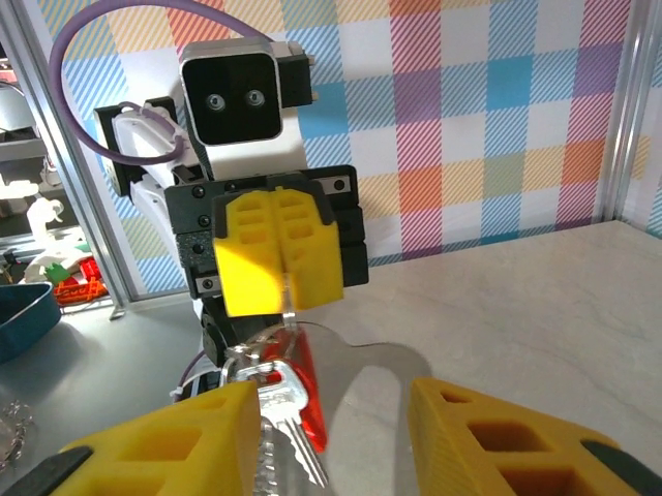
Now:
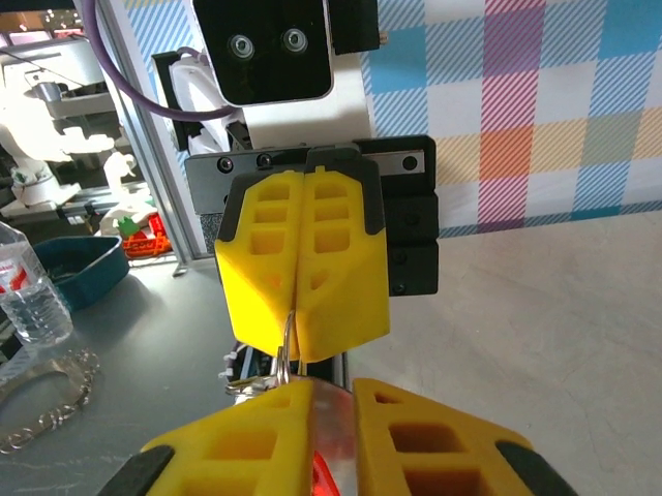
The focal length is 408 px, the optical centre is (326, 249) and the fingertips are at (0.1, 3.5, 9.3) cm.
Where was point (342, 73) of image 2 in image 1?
[286, 121]
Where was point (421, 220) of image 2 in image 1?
[351, 227]
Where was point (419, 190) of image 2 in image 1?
[348, 205]
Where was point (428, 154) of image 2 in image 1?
[352, 178]
